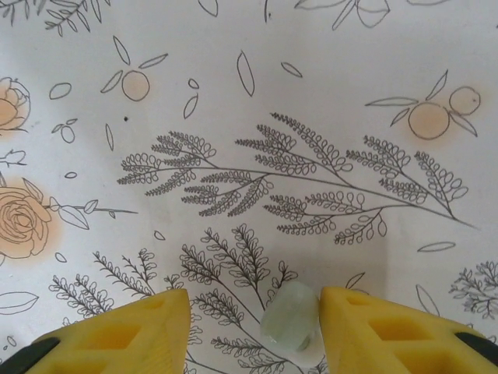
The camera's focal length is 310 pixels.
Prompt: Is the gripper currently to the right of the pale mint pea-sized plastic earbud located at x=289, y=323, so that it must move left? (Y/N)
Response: N

